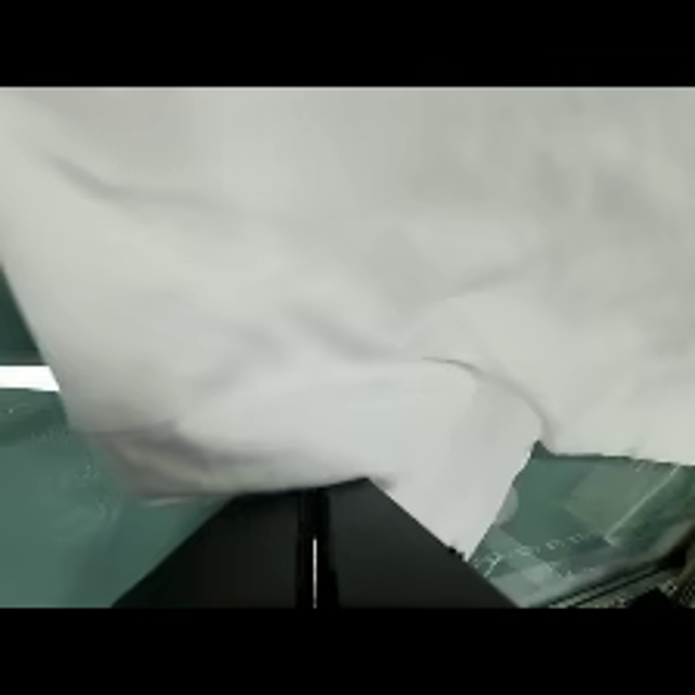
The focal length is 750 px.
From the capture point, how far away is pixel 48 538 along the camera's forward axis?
0.17 metres

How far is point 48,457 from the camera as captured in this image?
0.16 meters

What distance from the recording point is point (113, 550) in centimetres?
18.7

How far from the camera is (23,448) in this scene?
0.15 m

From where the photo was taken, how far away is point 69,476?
0.538ft
